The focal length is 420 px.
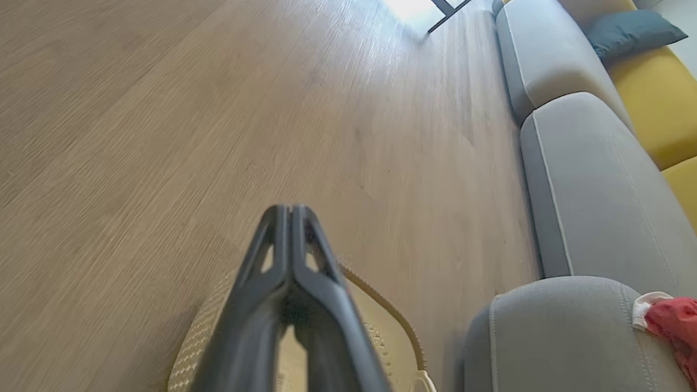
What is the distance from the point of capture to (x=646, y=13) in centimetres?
249.5

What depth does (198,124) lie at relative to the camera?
69.0 cm

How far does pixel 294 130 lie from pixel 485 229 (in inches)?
26.95

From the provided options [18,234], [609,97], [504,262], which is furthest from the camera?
[609,97]

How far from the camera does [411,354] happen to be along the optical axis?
589 millimetres

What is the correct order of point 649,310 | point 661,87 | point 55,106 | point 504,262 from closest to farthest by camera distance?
point 55,106
point 649,310
point 504,262
point 661,87

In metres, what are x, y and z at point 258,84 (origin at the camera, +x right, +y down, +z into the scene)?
(-0.190, -0.234, 0.847)

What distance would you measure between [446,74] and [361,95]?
654mm

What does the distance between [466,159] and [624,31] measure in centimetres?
178.8

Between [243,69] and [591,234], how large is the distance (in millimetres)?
1082

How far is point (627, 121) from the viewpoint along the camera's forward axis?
1942 mm

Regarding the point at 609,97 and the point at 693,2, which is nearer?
the point at 609,97

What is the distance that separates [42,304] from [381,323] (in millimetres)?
420

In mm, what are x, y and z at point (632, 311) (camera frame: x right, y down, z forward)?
(430, 176, 692)

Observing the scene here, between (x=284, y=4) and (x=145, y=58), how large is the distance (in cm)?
50.3

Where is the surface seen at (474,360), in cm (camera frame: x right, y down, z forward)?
(22.7, 30.1, 81.8)

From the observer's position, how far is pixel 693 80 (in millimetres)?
2131

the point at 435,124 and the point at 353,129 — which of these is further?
the point at 435,124

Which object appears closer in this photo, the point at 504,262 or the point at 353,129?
the point at 353,129

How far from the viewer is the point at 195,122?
0.688 metres

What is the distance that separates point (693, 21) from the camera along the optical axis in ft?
8.980

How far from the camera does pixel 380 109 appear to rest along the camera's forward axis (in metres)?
1.155

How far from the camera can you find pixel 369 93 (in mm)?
1155
